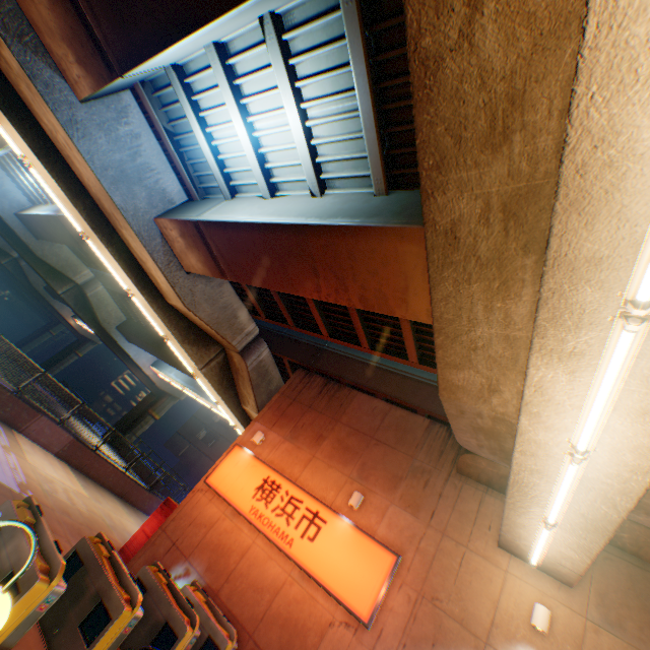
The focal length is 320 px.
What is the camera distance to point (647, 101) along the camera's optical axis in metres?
2.06

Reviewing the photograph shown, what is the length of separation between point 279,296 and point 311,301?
180 centimetres

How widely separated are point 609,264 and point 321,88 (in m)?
6.03

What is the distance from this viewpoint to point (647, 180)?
2.30 meters

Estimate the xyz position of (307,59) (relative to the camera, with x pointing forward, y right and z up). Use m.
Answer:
(6.11, -0.33, 4.99)

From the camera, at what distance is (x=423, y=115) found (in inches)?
135

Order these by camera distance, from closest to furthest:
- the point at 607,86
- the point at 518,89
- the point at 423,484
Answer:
1. the point at 607,86
2. the point at 518,89
3. the point at 423,484

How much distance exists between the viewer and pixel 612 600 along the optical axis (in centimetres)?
683

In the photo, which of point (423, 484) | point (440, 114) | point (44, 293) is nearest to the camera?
point (440, 114)

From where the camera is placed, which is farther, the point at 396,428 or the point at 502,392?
the point at 396,428

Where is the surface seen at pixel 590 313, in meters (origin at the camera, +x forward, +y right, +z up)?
(3.12, 2.55, 0.11)

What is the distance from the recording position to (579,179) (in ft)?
8.25

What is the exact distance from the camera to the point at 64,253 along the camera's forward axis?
1042 inches

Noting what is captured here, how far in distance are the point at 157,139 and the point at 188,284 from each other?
4799mm

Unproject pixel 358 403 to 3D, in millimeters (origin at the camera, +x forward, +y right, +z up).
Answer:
(12336, 1253, -2988)

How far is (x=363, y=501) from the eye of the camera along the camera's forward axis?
9664mm

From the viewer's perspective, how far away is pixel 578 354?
3.47m

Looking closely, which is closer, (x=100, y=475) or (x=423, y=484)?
(x=423, y=484)

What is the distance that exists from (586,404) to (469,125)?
337cm

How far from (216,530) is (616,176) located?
12.2 m

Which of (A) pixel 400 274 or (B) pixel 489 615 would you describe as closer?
(A) pixel 400 274

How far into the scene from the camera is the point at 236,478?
11.1m

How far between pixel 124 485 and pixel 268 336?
11126 millimetres
